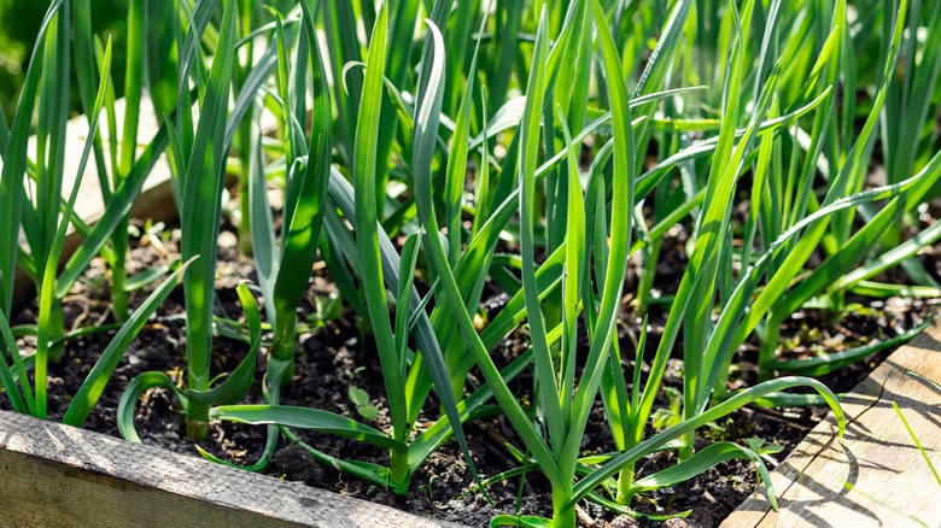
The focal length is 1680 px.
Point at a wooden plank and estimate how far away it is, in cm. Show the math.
Position in the image: (91, 186)
Edges: (13, 304), (156, 116)
Span in the image = sqrt((156 - 13)^2 + (304 - 116)^2) = 236 px
Actual span: about 32.4 cm
Depth = focal length * actual span / span in the image = 1680 * 32.4 / 236 = 230.6 cm
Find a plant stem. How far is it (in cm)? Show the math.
Position in the image: (120, 271)
Edges: (118, 322), (124, 217)
Span in the image = sqrt((124 - 118)^2 + (322 - 217)^2) = 105 px
Actual span: about 12.9 cm
Depth = focal length * actual span / span in the image = 1680 * 12.9 / 105 = 206.4 cm
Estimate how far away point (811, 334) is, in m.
2.109
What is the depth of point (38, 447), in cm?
175.7
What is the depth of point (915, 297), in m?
2.171
